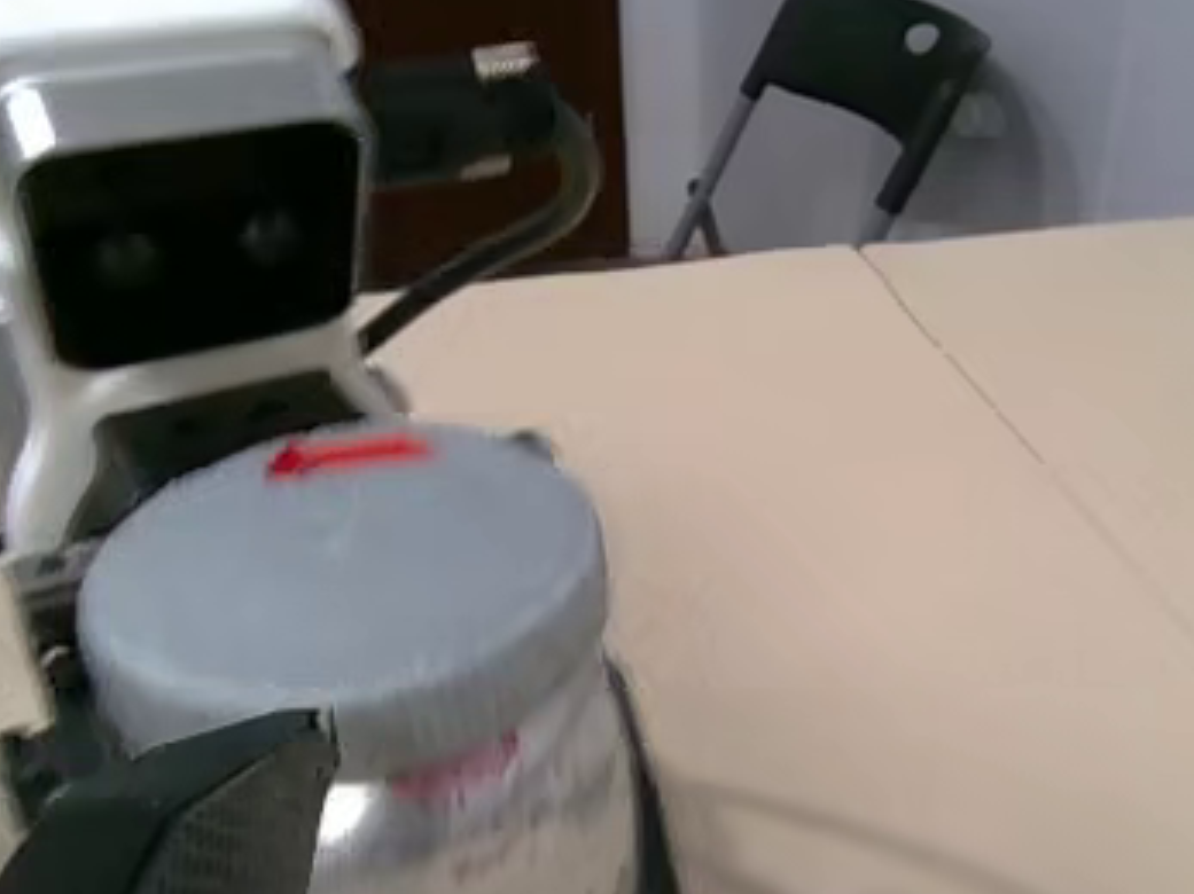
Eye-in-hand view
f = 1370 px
> What would you say the width of the round grey lid @ (390, 579) is (centimetres)? Use a full sentence.
The estimated width of the round grey lid @ (390, 579) is 5.2 centimeters.
> What is the depth value of the round grey lid @ (390, 579) (centimetres)? Use a full sentence.
The scene depth at the round grey lid @ (390, 579) is 13.7 centimeters.
